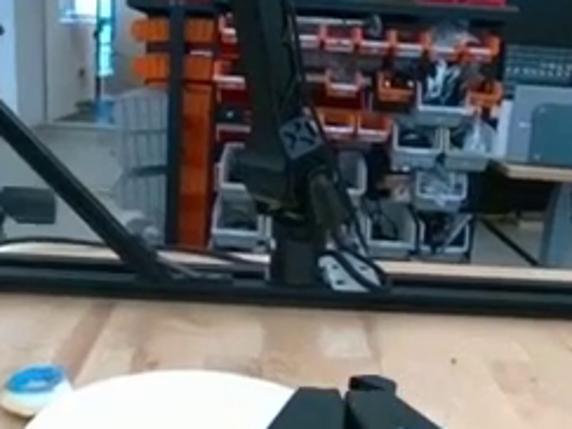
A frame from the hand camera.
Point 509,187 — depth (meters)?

2.404 m.

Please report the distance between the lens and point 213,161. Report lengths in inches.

97.7 in.

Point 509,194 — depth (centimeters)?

244.4 cm.

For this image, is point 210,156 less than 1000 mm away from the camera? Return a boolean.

False

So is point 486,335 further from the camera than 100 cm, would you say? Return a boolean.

False

